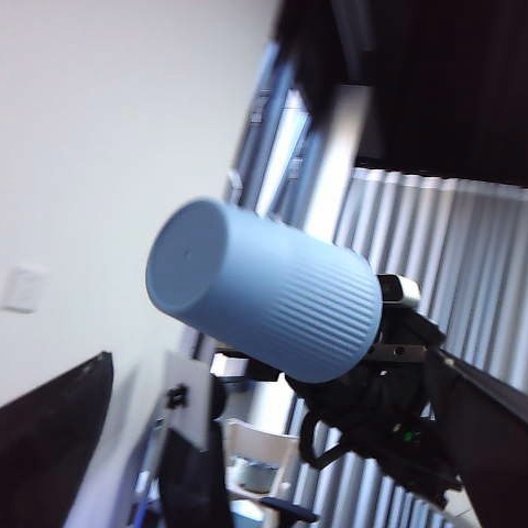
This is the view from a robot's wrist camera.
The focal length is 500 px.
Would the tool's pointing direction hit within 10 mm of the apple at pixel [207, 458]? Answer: not found
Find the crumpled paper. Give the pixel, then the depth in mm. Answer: not in this picture
